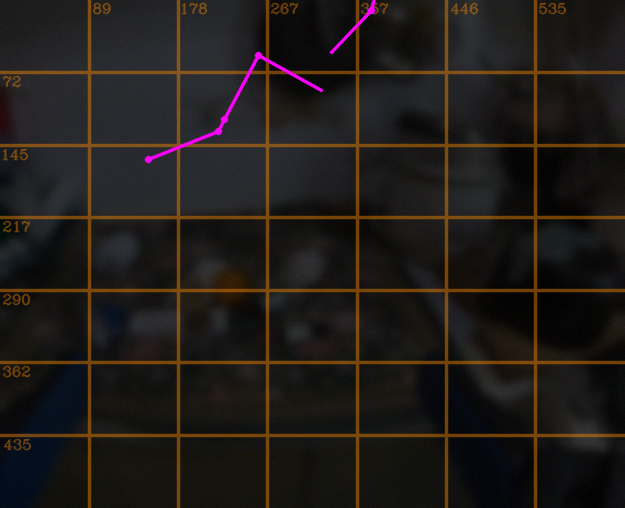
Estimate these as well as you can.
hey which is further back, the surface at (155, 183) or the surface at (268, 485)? surface at (155, 183)
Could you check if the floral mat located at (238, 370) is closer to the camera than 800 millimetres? Yes
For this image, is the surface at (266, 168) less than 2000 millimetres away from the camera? Yes
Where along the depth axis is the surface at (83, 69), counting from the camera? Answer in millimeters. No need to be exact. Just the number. 642
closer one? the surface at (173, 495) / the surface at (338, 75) surface at (173, 495)
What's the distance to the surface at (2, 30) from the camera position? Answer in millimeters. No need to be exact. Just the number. 540
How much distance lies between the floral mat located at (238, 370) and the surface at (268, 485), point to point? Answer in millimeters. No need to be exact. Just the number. 211
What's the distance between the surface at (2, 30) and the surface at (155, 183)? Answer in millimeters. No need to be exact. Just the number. 558
